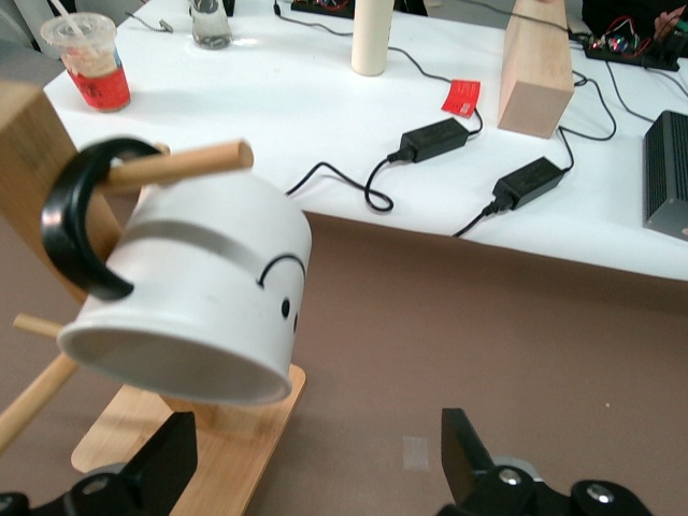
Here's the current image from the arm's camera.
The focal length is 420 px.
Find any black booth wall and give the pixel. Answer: can't see any black booth wall
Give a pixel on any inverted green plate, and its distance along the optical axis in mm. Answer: no inverted green plate in view
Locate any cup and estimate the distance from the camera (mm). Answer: <205, 290>, 154mm
